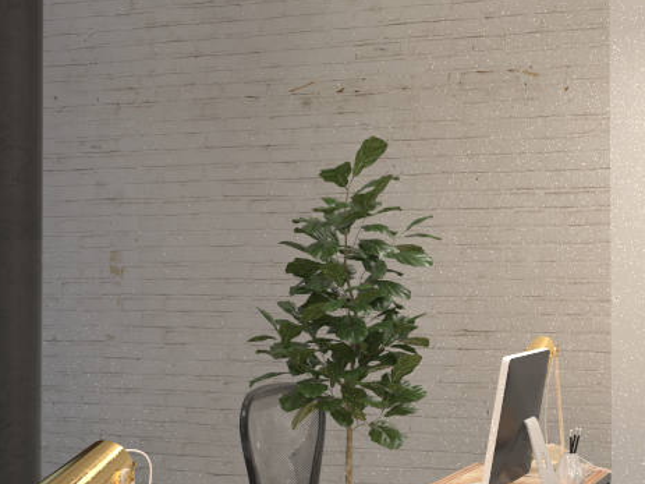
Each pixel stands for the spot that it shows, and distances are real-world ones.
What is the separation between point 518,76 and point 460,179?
1.67 ft

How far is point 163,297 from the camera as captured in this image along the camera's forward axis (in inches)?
235

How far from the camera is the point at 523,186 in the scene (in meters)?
5.23

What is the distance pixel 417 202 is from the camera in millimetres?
5430

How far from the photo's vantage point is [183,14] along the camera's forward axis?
595 centimetres

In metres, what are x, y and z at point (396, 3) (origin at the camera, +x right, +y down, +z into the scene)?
(0.33, -1.06, 5.49)

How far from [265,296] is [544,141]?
4.86 feet

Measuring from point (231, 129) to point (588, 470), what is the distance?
94.6 inches

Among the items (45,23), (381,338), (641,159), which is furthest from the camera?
(45,23)

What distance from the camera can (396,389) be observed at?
3.01 m

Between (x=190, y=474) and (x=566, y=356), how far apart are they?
1909mm

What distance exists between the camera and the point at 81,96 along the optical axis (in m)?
6.19

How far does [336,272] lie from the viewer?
9.68 ft

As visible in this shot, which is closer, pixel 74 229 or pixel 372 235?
pixel 372 235

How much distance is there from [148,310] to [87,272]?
39cm

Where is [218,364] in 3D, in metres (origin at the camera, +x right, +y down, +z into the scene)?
(-0.48, 0.57, 5.84)

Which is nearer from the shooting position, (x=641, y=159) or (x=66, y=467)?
(x=66, y=467)

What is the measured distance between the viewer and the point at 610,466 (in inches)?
199

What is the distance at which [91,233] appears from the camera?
6.15 meters

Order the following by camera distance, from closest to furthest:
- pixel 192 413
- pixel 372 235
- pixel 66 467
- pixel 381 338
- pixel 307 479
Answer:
1. pixel 66 467
2. pixel 381 338
3. pixel 307 479
4. pixel 372 235
5. pixel 192 413

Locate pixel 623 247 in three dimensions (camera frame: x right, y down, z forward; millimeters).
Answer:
(1247, 23, 5039)

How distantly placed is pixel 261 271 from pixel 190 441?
88cm

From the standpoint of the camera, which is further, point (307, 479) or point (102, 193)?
point (102, 193)
